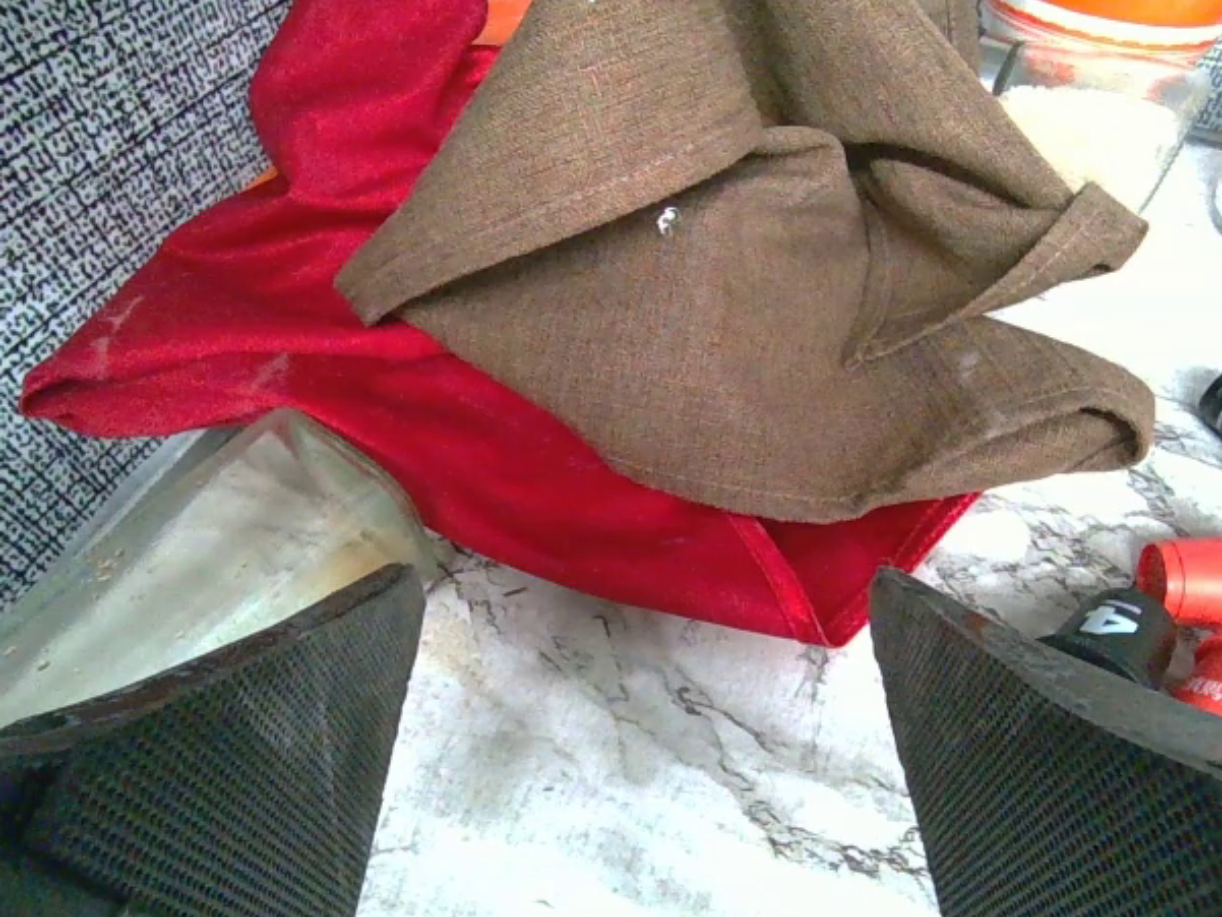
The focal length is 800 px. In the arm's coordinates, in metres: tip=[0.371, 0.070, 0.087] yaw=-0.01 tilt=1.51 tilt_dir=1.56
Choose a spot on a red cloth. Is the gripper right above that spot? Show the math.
Red cloth: at (232, 330)
Going straight down, the gripper lands at: (617, 733)
Gap right in the picture ≈ -0.124 m
Gap up in the picture ≈ 0.112 m
Picture right, in the arm's axes = (cos(yaw), sin(yaw)) = (cos(-0.01), sin(-0.01)) = (1.000, -0.010)
Picture up, in the arm's axes = (-sin(yaw), cos(yaw)) = (0.010, 1.000)
Move = gap right · picture right + gap up · picture up = -0.124 · (1.000, -0.010) + 0.112 · (0.010, 1.000) = (-0.123, 0.113) m
Target = tip + move = (0.371, 0.070) + (-0.123, 0.113) = (0.248, 0.183) m
Length of the move = √((-0.123)² + 0.113²) = 0.167 m
Lined up (within 0.02 m)? 0.167 ≥ 0.02, so no
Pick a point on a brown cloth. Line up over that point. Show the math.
Brown cloth: at (724, 228)
Going straight down, the gripper lands at: (617, 733)
Gap right in the picture ≈ 0.029 m
Gap up in the picture ≈ 0.131 m
Picture right, in the arm's axes = (cos(yaw), sin(yaw)) = (cos(-0.01), sin(-0.01)) = (1.000, -0.010)
Picture up, in the arm's axes = (-sin(yaw), cos(yaw)) = (0.010, 1.000)
Move = gap right · picture right + gap up · picture up = 0.029 · (1.000, -0.010) + 0.131 · (0.010, 1.000) = (0.030, 0.131) m
Target = tip + move = (0.371, 0.070) + (0.030, 0.131) = (0.401, 0.201) m
Length of the move = √(0.030² + 0.131²) = 0.134 m
Lined up to begin with (within 0.02 m)? 0.134 ≥ 0.02, so no
